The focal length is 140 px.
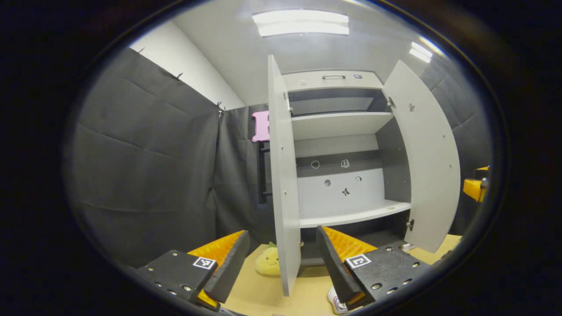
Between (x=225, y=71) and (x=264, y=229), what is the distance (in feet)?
12.525

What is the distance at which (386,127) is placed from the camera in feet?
1.873

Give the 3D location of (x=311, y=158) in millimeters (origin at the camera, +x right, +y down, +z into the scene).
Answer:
(165, -13, 727)

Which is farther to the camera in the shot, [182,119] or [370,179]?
[182,119]

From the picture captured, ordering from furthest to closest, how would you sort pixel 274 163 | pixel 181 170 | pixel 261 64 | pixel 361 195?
pixel 261 64 > pixel 181 170 > pixel 361 195 > pixel 274 163

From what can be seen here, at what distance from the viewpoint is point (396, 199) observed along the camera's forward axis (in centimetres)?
48.3

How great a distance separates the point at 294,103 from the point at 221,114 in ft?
3.971

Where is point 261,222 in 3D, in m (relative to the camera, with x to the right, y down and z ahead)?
(-0.152, 0.558, 1.006)

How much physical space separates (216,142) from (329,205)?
4.298ft

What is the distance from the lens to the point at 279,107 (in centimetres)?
35.6

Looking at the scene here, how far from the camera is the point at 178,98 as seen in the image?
0.894m

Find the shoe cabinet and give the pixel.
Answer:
(347, 215)

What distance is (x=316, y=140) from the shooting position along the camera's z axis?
74.4 cm

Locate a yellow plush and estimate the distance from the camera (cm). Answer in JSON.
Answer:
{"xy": [268, 261], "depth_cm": 51.0}

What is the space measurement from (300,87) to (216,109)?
1.383 m

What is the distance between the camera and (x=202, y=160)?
1164 millimetres

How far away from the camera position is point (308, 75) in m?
0.555

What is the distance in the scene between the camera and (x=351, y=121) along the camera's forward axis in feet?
1.894

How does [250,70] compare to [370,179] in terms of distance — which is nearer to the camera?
[370,179]
